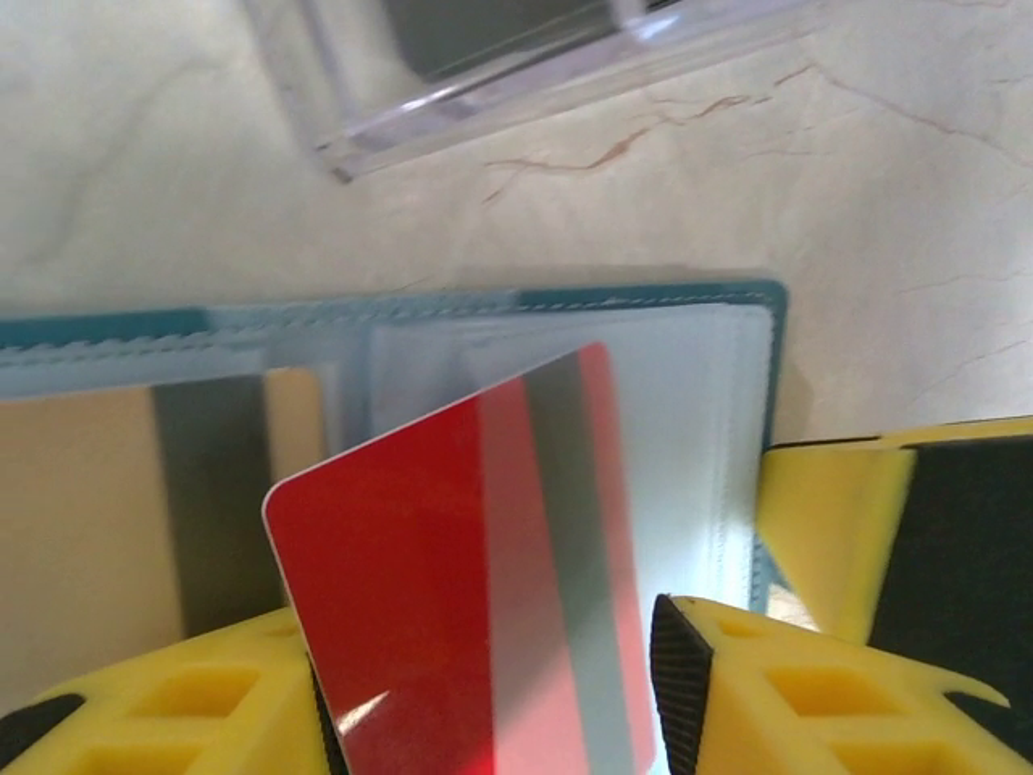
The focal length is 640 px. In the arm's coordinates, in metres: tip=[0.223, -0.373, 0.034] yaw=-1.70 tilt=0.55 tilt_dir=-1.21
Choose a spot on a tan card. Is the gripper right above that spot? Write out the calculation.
Tan card: pixel (81, 517)
Going straight down, the gripper lands at: (512, 629)
Offset right in the image ≈ -0.051 m
Offset up in the image ≈ 0.024 m
Image right, in the arm's axes = (cos(yaw), sin(yaw)) = (cos(-1.70), sin(-1.70)) = (-0.129, -0.992)
Image up, in the arm's axes = (-sin(yaw), cos(yaw)) = (0.992, -0.129)
Move = offset right · image right + offset up · image up = -0.051 · (-0.129, -0.992) + 0.024 · (0.992, -0.129) = (0.030, 0.047) m
New position = tip + move = (0.223, -0.373) + (0.030, 0.047) = (0.253, -0.326) m
Distance to move = √(0.030² + 0.047²) = 0.056 m
Lined up (within 0.02 m)? 0.056 ≥ 0.02, so no
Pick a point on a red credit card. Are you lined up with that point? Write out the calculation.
Red credit card: pixel (420, 598)
Going straight down, the gripper lands at: (512, 629)
Offset right in the image ≈ -0.016 m
Offset up in the image ≈ 0.013 m
Image right, in the arm's axes = (cos(yaw), sin(yaw)) = (cos(-1.70), sin(-1.70)) = (-0.129, -0.992)
Image up, in the arm's axes = (-sin(yaw), cos(yaw)) = (0.992, -0.129)
Move = offset right · image right + offset up · image up = -0.016 · (-0.129, -0.992) + 0.013 · (0.992, -0.129) = (0.015, 0.014) m
New position = tip + move = (0.223, -0.373) + (0.015, 0.014) = (0.238, -0.359) m
Distance to move = √(0.015² + 0.014²) = 0.021 m
Lined up (within 0.02 m)? 0.021 ≥ 0.02, so no
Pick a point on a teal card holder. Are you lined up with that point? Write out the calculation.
Teal card holder: pixel (646, 302)
Going straight down, the gripper lands at: (512, 629)
Offset right in the image ≈ 0.033 m
Offset up in the image ≈ 0.046 m
Image right, in the arm's axes = (cos(yaw), sin(yaw)) = (cos(-1.70), sin(-1.70)) = (-0.129, -0.992)
Image up, in the arm's axes = (-sin(yaw), cos(yaw)) = (0.992, -0.129)
Move = offset right · image right + offset up · image up = 0.033 · (-0.129, -0.992) + 0.046 · (0.992, -0.129) = (0.041, -0.039) m
New position = tip + move = (0.223, -0.373) + (0.041, -0.039) = (0.264, -0.412) m
Distance to move = √(0.041² + (-0.039)²) = 0.057 m
Lined up (within 0.02 m)? 0.057 ≥ 0.02, so no
